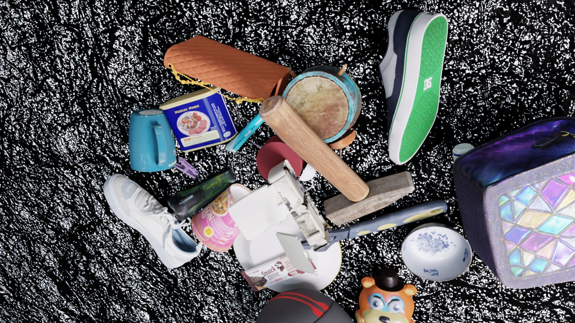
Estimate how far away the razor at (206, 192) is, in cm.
80.2
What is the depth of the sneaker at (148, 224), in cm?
84.8
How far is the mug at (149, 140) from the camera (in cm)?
75.7
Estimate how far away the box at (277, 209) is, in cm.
63.0
